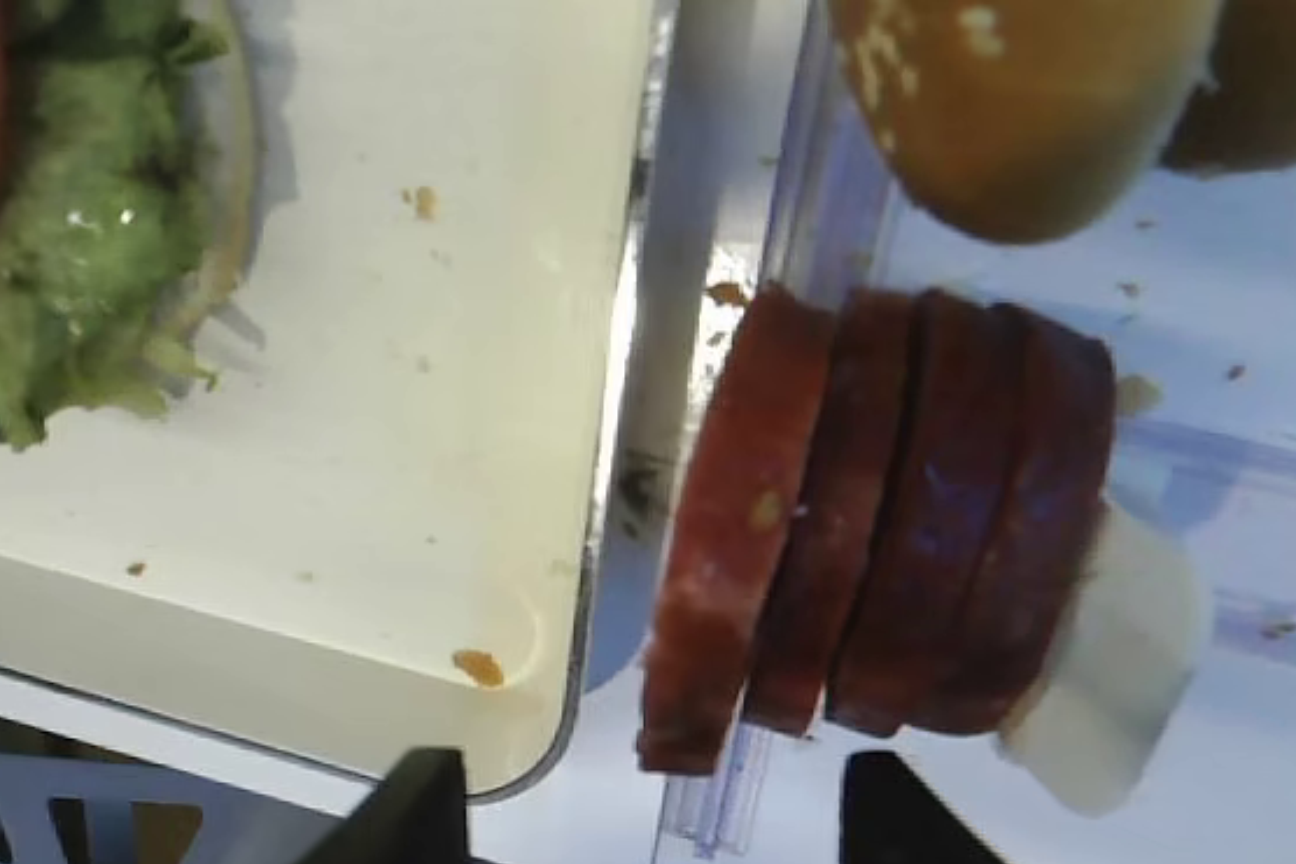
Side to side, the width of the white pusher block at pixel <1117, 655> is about 1.6 centimeters.
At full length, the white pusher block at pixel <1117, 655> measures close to 3.7 centimeters.
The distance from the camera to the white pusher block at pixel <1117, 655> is 13.8 centimeters.
